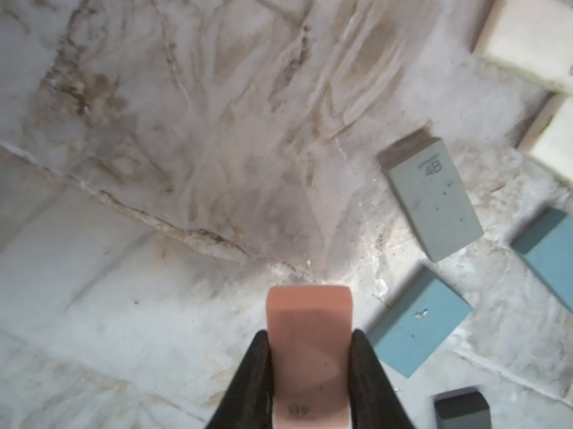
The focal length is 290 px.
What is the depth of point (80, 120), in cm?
11.8
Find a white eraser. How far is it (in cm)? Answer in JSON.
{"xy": [540, 38], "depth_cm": 10.6}
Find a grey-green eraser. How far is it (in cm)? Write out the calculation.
Pixel: (425, 181)
Opposite edges: (412, 153), (458, 250)
Span in the image = sqrt((458 - 412)^2 + (250 - 153)^2) = 107 px
Physical span: about 4.4 cm
Depth = focal length * physical span / span in the image = 290 * 4.4 / 107 = 11.9 cm
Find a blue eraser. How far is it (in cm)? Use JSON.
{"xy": [555, 248], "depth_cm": 12.4}
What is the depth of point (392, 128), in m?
0.122
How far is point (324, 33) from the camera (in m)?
0.113
